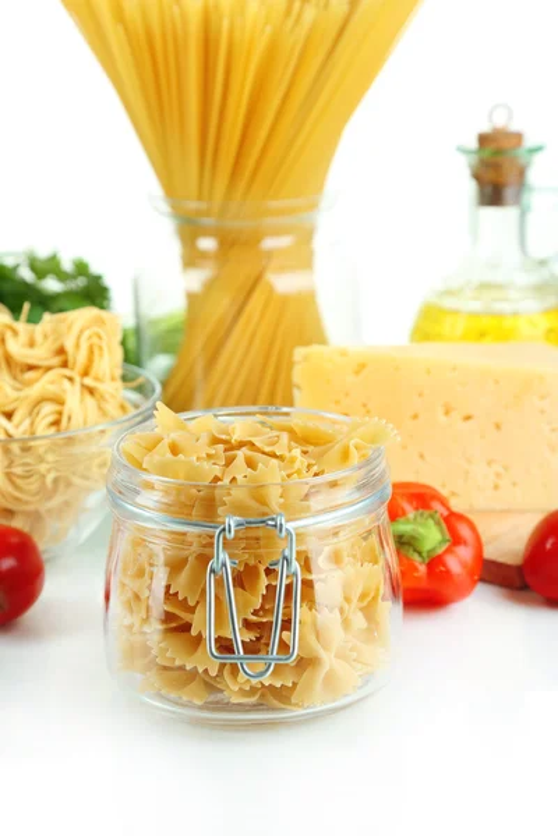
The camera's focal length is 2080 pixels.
Q1. Longest side of the metal wire clasp — how long?
A1. Estimated 6.3 cm.

Q2. Longest side of the cork stopper — how long?
A2. Estimated 5.4 cm.

Q3. Looking at the pepper stem at x=420, y=535, how wide is it?
A3. Probably around 2.7 cm.

